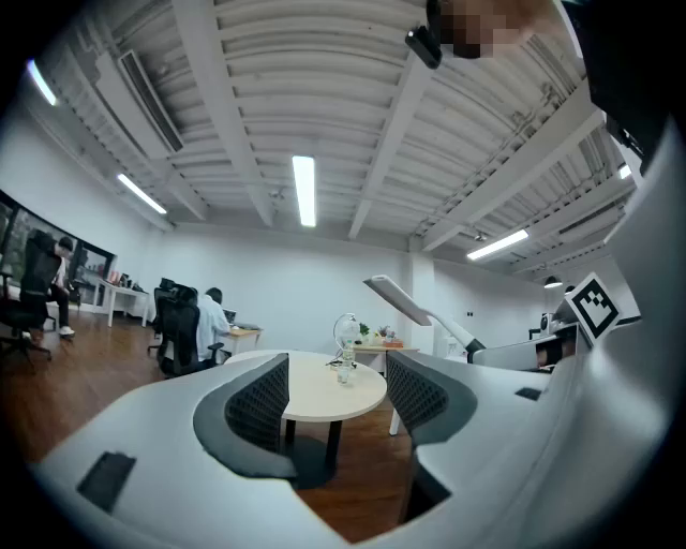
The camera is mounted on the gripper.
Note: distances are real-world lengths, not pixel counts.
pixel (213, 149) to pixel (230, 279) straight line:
2.32 m
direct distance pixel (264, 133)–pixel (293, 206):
1.54 m
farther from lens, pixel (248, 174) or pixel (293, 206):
pixel (293, 206)
